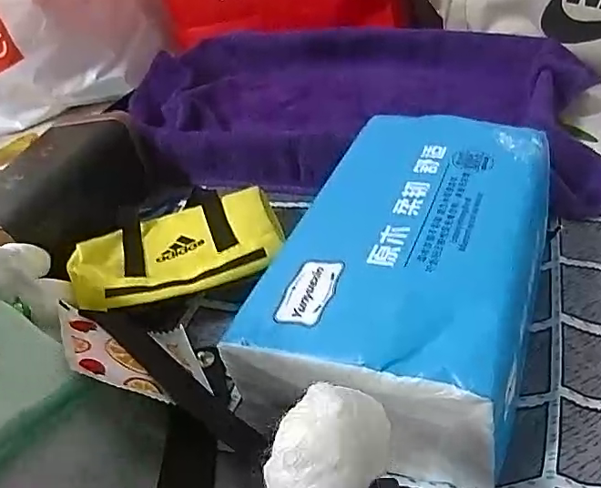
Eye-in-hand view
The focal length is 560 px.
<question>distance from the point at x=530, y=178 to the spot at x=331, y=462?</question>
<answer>Approximately 0.151 m</answer>
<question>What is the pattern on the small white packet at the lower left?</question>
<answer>Orange slices and red fruit</answer>
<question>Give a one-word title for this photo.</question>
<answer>Clutter</answer>
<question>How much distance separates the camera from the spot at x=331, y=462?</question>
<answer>Approximately 0.103 m</answer>
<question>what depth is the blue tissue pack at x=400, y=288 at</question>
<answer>Approximately 0.169 m</answer>
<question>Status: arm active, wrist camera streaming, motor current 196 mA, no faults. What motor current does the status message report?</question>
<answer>The motor current is 196 mA.</answer>
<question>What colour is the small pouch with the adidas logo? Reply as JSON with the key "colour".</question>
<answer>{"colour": "yellow"}</answer>
